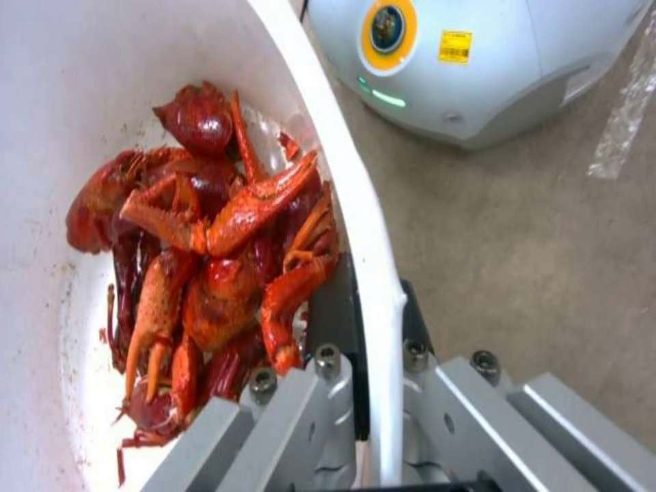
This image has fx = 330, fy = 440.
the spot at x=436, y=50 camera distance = 46 centimeters
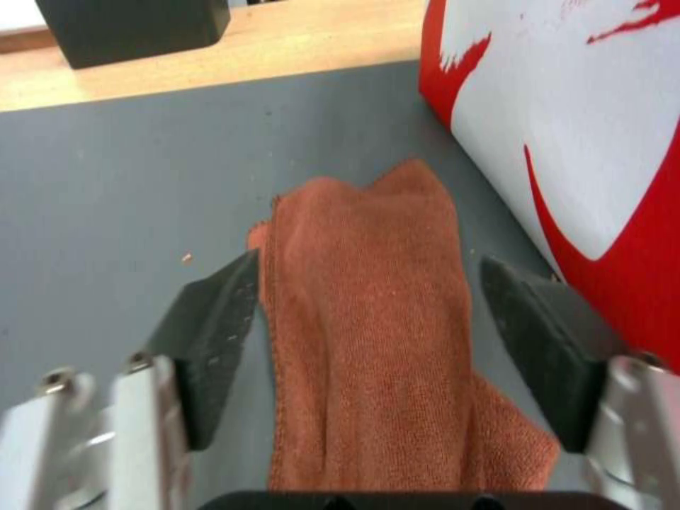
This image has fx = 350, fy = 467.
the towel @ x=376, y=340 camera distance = 16 centimeters
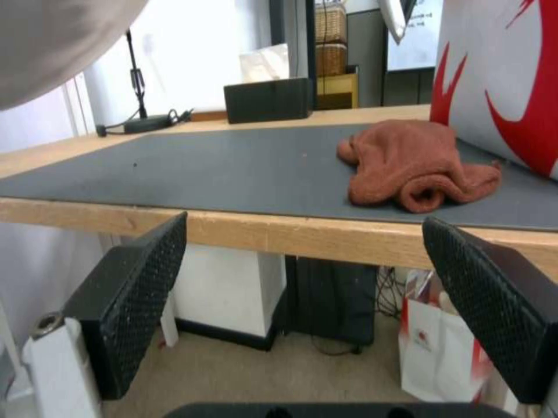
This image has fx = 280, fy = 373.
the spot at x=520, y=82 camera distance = 26 centimeters
